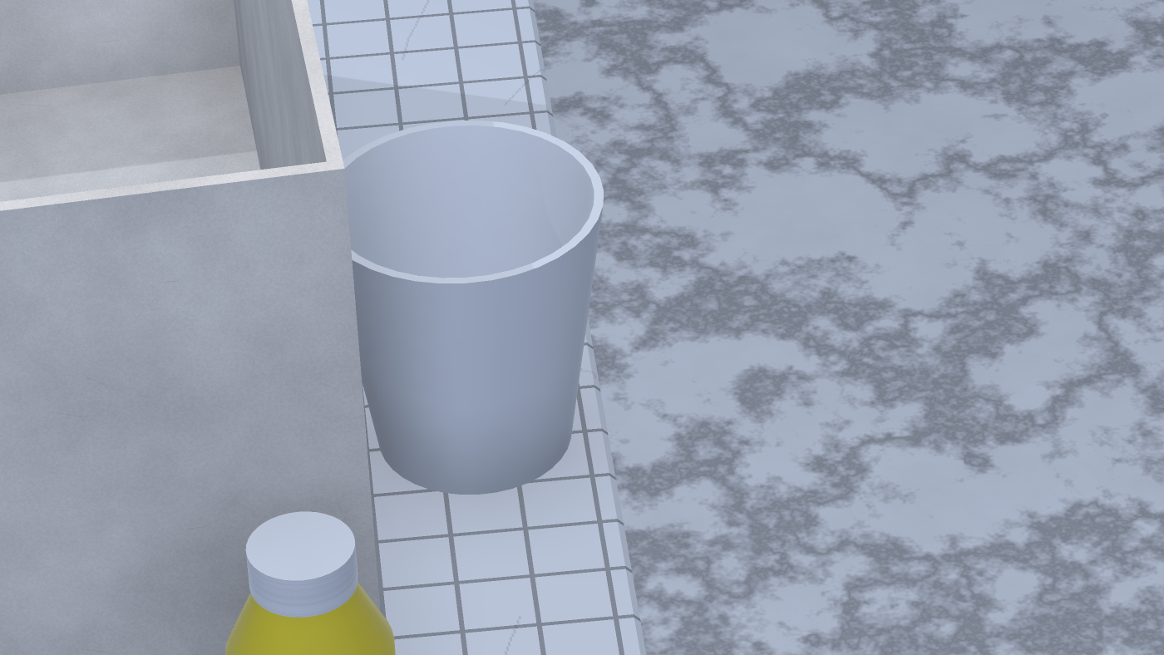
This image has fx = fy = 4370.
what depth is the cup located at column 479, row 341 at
4.4 ft
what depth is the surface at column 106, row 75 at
5.3 ft
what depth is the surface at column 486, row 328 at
4.4 ft
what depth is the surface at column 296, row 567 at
3.9 ft
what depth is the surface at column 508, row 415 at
4.5 ft
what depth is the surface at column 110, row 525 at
4.0 ft
